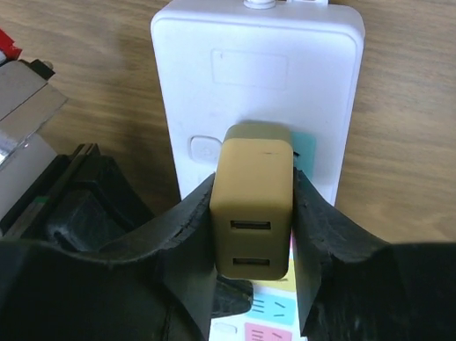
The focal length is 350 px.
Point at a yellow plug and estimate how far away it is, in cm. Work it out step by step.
Location: (251, 206)
Endpoints: (211, 199), (292, 203)
Span in pixels = sqrt((292 - 211)^2 + (203 - 199)^2) = 81 px
Actual span ≈ 2.6 cm
Depth = focal length * actual span / span in pixels = 350 * 2.6 / 81 = 11.2 cm
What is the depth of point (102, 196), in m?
0.16
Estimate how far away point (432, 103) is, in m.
0.17
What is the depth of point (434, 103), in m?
0.17
